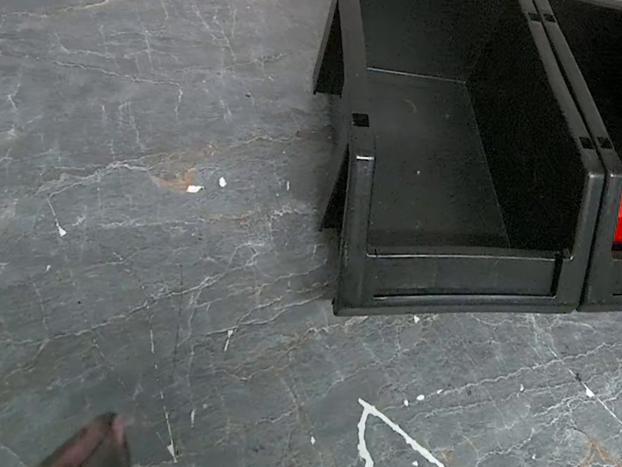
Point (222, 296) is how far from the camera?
0.264 m
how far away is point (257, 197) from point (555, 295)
0.156 m
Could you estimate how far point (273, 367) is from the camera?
0.252 m
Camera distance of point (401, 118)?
0.330 m
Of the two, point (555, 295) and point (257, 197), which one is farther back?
point (257, 197)
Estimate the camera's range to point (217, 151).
0.302 m
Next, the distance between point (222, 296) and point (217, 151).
0.078 m
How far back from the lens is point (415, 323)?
0.271 m
